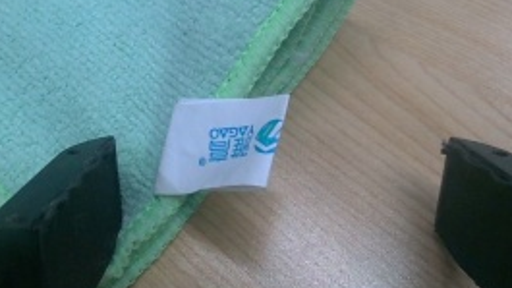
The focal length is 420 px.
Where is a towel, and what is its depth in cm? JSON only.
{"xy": [114, 8], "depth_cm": 10.4}
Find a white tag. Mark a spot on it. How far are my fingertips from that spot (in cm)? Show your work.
Where the fingertips would meet: pixel (275, 171), depth ≈ 11.2 cm
White tag: pixel (225, 130), depth ≈ 8.4 cm
Forward = object depth - fingertip depth = 8.4 - 11.2 = -2.8 cm
Right of the fingertips ≈ -1.2 cm
Down from the fingertips ≈ -1.0 cm
Distance = √(forward² + right² + down²) = √((-2.8)² + (-1.2)² + (-1.0)²) = 3.2 cm
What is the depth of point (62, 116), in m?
0.100
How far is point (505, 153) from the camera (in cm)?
7.9
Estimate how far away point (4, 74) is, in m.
0.106
